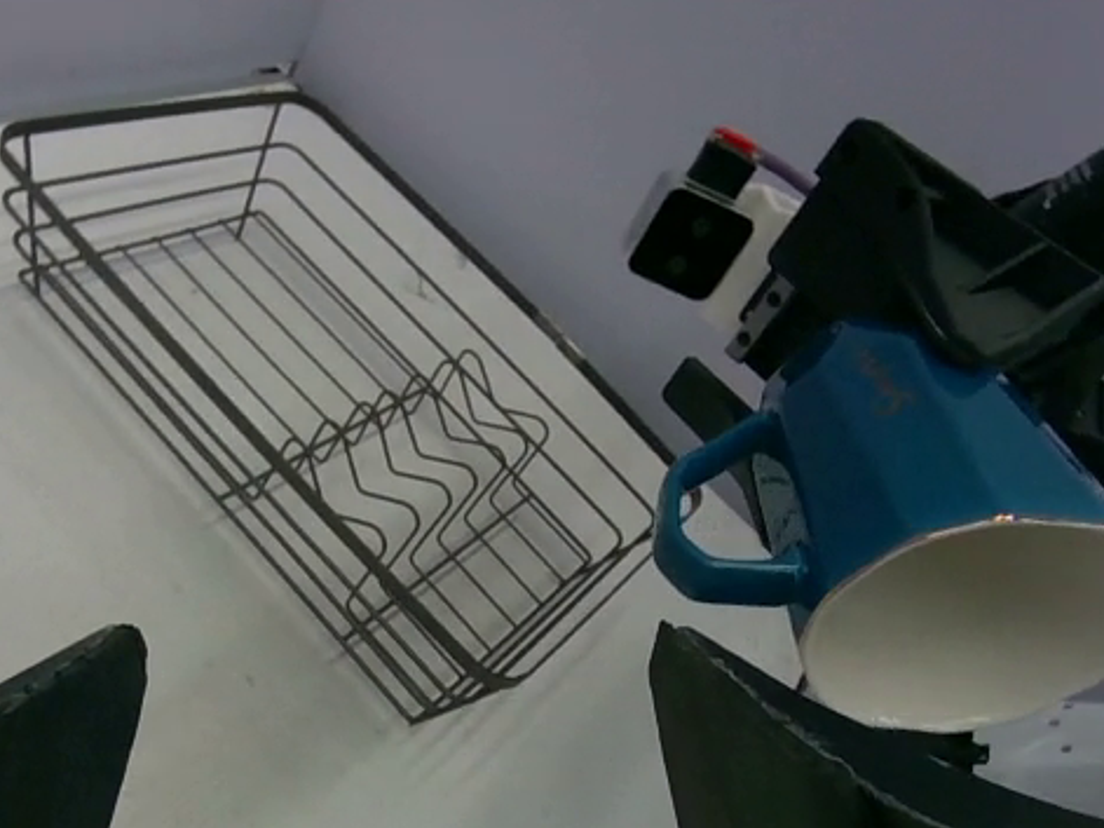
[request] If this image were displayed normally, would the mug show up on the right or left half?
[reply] right
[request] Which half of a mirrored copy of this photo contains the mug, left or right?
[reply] left
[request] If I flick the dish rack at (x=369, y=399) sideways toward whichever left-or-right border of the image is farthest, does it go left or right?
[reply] right
